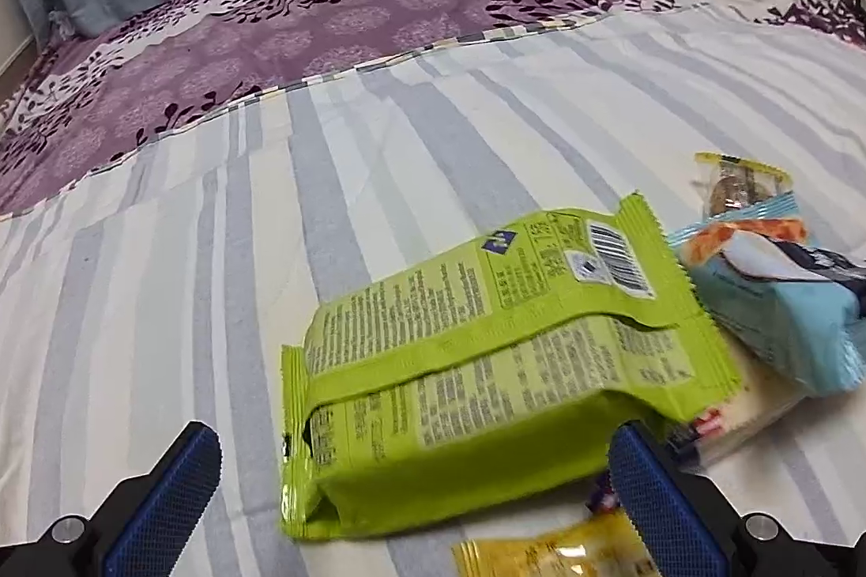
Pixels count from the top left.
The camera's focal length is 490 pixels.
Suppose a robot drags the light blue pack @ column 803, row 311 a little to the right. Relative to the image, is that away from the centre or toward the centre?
Away from the centre.
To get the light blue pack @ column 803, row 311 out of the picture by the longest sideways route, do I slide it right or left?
Left.
